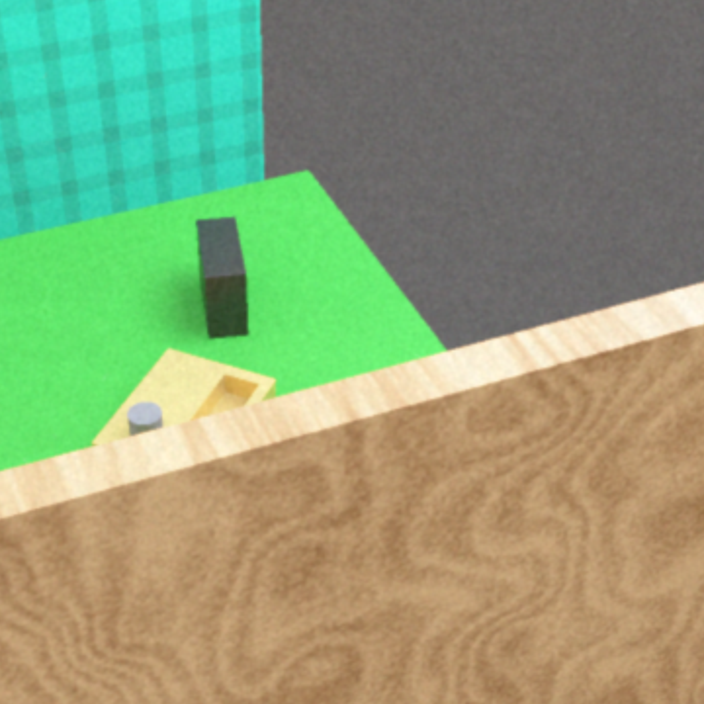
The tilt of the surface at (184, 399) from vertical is 90 deg.
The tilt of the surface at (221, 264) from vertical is 89 deg.
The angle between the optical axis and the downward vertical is 51 deg.
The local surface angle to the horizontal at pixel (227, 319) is 90 deg.
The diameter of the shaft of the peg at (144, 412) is 2.8 cm.
